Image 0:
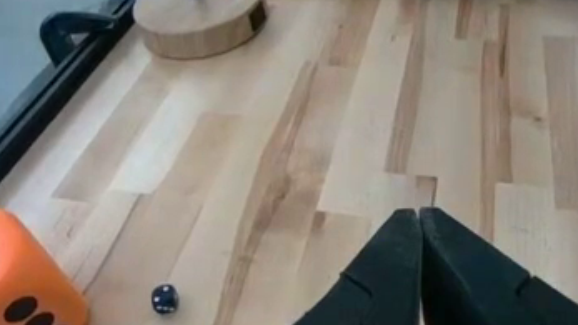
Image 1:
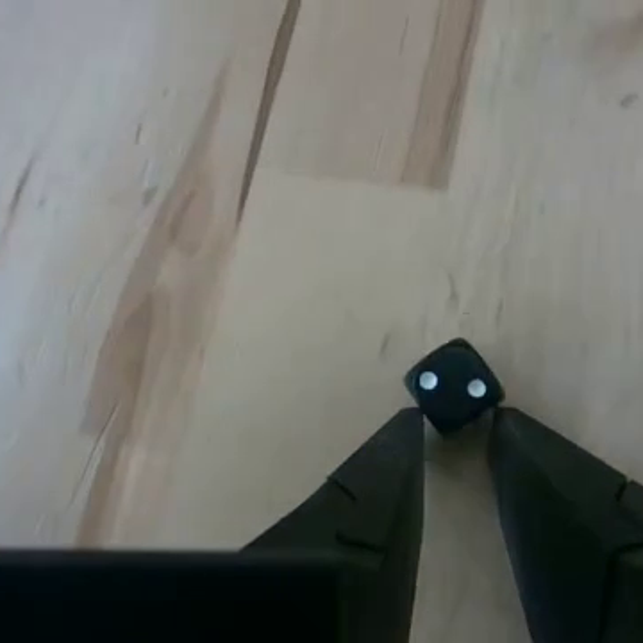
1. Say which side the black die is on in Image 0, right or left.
Left.
